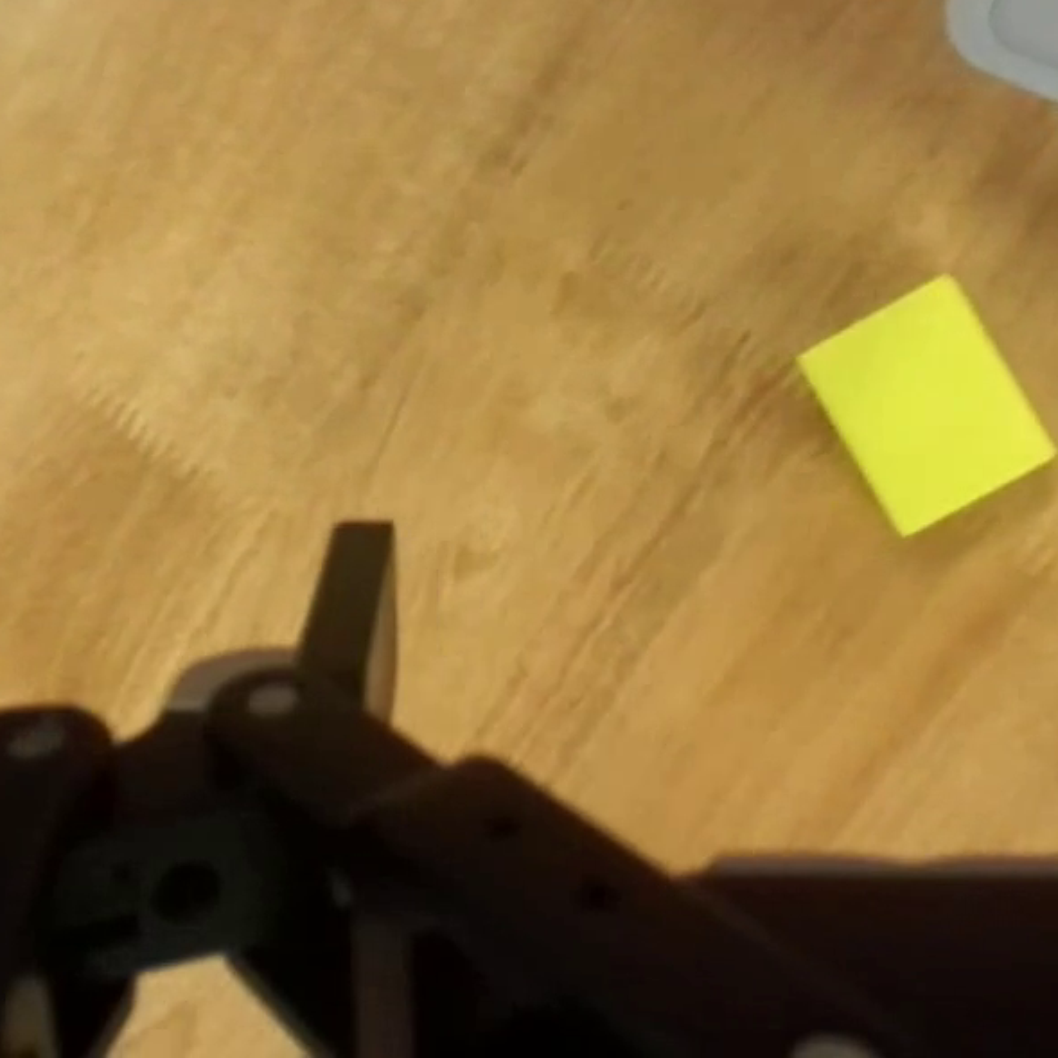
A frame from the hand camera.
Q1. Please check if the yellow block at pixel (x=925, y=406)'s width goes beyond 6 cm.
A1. No.

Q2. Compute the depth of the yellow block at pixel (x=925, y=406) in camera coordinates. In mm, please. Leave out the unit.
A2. 212

